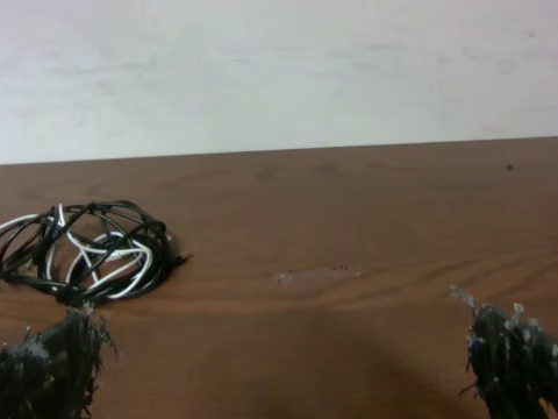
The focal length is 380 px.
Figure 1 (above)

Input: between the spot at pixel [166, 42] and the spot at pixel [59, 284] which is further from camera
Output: The spot at pixel [166, 42]
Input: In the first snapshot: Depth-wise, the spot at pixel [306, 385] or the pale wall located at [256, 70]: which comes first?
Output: The spot at pixel [306, 385]
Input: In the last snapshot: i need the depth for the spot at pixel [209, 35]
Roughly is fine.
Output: 21 inches
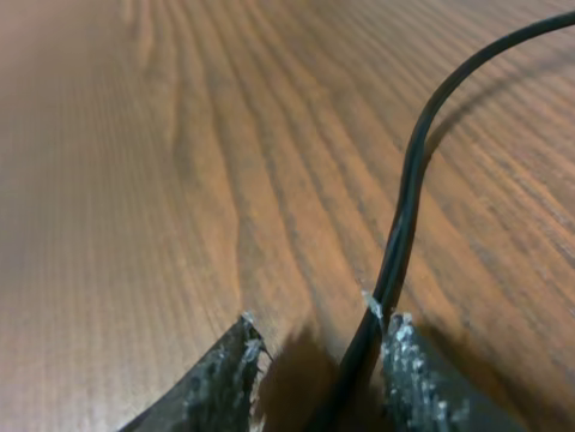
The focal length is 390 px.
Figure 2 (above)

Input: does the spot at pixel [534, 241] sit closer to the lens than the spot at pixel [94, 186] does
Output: Yes
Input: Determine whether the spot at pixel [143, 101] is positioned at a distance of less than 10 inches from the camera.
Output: Yes
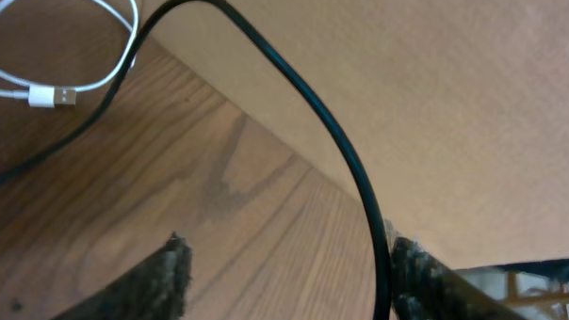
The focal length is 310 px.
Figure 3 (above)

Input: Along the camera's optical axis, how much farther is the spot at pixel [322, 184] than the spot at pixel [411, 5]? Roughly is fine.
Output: 5 inches
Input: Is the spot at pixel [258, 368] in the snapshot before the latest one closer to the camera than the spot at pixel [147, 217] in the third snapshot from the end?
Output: Yes
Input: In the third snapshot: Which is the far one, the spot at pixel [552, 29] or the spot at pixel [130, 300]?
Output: The spot at pixel [552, 29]
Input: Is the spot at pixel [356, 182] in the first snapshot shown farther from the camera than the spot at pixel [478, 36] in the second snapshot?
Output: Yes
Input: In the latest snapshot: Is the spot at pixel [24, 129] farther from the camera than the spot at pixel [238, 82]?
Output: No
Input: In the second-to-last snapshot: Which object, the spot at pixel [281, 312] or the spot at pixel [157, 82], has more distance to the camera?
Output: The spot at pixel [157, 82]
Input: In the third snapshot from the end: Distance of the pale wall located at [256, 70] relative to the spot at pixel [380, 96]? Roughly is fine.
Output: 8 inches
